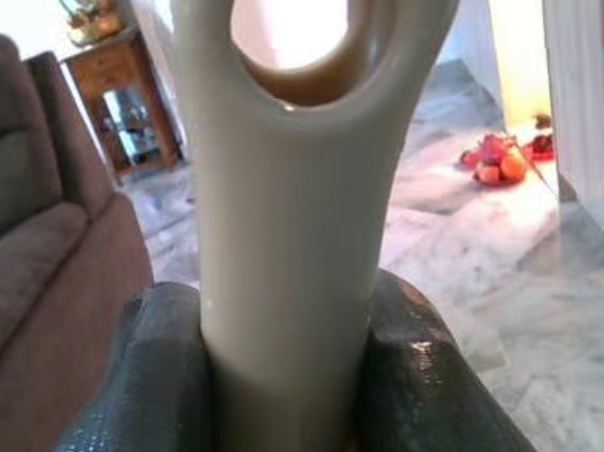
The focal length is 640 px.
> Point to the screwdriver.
I can't tell, because I don't see any screwdriver.
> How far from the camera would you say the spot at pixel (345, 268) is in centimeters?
7.0 centimetres
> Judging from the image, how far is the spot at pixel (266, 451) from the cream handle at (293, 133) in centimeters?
3.9 centimetres
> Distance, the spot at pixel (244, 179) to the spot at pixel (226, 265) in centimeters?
1.1 centimetres
